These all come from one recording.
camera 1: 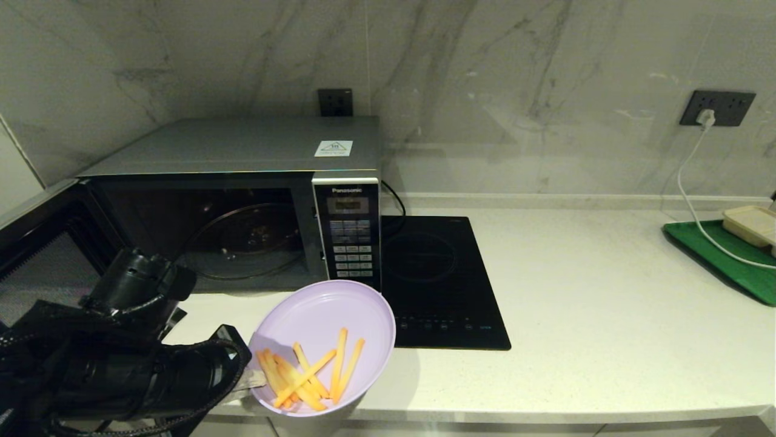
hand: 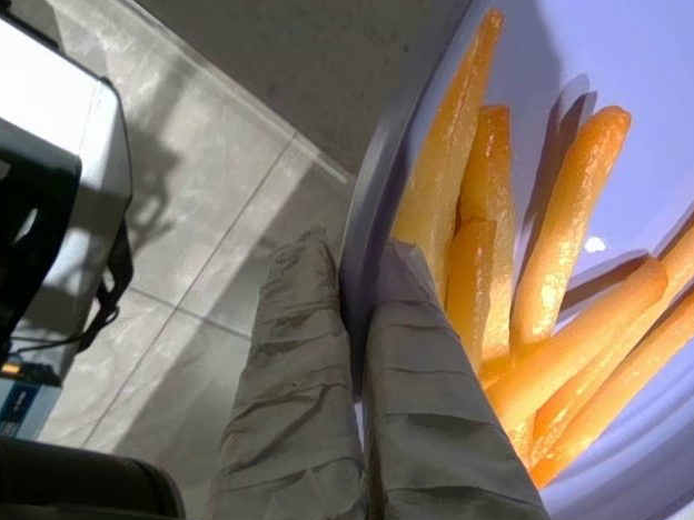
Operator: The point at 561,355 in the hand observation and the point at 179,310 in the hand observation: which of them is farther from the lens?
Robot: It's the point at 179,310 in the hand observation.
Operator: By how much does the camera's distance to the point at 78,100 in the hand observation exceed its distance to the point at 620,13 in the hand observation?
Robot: Just about 64.1 centimeters.
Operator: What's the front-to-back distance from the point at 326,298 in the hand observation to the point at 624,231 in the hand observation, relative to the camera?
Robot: It's 7.5 centimeters farther away.
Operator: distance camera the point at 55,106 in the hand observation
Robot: The point at 55,106 in the hand observation sits about 78.3 centimeters away.
